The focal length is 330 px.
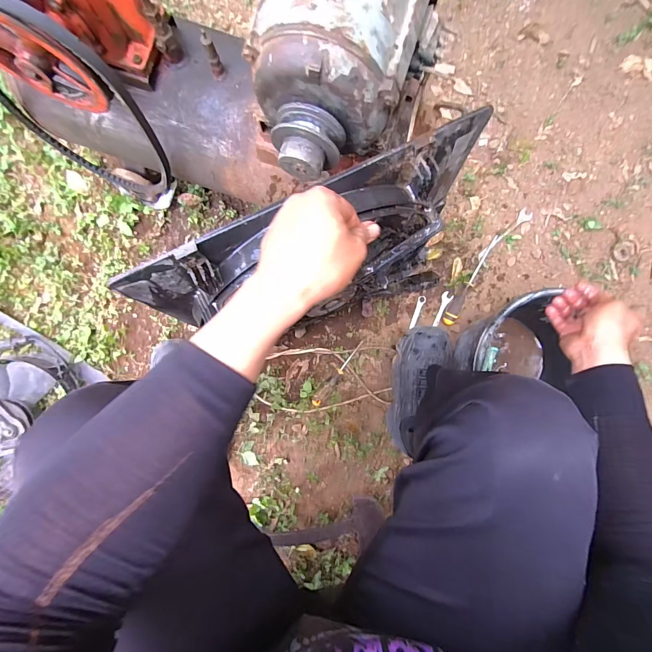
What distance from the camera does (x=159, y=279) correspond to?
1.191 feet

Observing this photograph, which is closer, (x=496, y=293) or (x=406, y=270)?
(x=406, y=270)

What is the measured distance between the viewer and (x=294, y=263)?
256mm

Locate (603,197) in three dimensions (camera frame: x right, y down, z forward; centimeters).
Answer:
(65.0, -30.0, 77.3)

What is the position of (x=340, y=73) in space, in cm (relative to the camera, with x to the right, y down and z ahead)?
(1.3, -21.8, 28.5)

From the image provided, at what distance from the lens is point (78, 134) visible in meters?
0.550

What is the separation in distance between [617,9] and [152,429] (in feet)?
3.995

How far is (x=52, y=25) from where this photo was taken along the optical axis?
318 millimetres

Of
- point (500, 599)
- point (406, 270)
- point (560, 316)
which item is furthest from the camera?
point (406, 270)

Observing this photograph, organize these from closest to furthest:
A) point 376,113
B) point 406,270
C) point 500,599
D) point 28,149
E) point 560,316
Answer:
point 500,599
point 376,113
point 560,316
point 406,270
point 28,149

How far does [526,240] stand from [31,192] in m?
1.128

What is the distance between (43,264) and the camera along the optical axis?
0.720 meters

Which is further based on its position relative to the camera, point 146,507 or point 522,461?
point 522,461

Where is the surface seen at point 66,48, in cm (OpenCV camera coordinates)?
(-27.0, -28.9, 34.4)

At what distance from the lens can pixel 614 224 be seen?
77.3 centimetres

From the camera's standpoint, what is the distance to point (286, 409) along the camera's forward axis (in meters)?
0.749

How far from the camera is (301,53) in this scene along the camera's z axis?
0.915ft

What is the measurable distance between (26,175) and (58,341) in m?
0.374

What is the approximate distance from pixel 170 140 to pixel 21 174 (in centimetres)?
47.6

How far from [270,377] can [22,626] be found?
58.6 centimetres

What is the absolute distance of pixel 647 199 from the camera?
30.26 inches

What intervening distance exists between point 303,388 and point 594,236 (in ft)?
2.506

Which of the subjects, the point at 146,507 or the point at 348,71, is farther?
the point at 348,71
